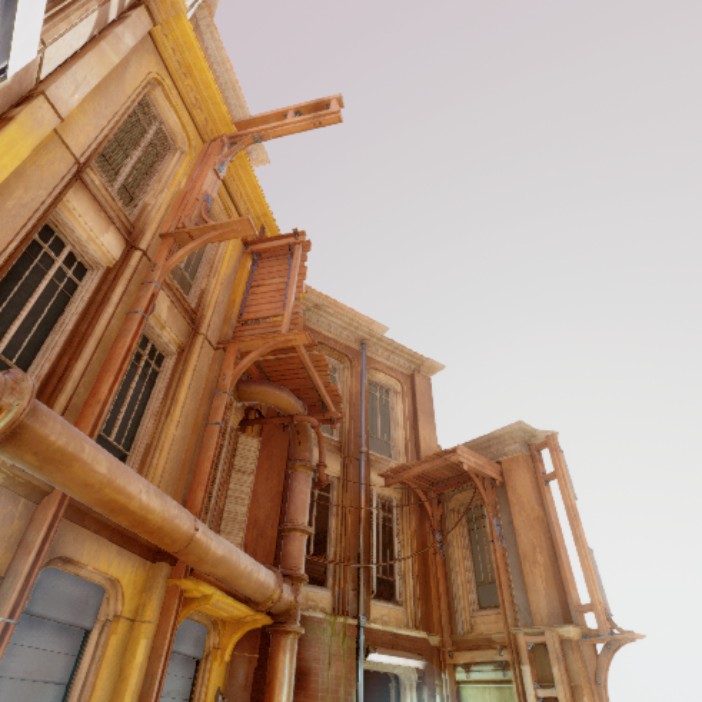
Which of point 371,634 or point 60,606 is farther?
point 371,634

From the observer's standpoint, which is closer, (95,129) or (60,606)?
(60,606)

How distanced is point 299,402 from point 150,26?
8.17m

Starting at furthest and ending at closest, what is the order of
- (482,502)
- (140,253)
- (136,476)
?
1. (482,502)
2. (140,253)
3. (136,476)

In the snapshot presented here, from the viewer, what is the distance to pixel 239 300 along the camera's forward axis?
1046 centimetres

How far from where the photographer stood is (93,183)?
6.64 metres

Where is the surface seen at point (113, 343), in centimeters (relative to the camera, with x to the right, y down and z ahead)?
(-342, -12, 641)

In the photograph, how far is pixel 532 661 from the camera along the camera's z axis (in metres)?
10.2

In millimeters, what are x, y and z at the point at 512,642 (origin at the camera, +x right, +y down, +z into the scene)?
(3429, 6216, 10582)

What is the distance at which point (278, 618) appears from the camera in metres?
8.98

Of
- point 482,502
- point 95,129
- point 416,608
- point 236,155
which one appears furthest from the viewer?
point 482,502

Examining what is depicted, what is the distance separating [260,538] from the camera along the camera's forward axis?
10206 mm

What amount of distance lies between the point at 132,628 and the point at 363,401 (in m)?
8.83

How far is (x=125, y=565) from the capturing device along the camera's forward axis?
6.33 metres

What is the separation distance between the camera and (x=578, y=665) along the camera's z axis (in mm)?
9751

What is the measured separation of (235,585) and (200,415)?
287cm

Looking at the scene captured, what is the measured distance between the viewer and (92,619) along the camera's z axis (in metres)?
5.90

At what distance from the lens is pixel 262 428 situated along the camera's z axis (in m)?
11.6

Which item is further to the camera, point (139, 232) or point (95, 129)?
point (139, 232)

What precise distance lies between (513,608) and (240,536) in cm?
671

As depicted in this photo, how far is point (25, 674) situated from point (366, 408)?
34.0 ft

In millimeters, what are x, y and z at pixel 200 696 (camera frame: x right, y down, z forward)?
(-2540, 5733, 8026)

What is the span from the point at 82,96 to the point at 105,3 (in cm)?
143
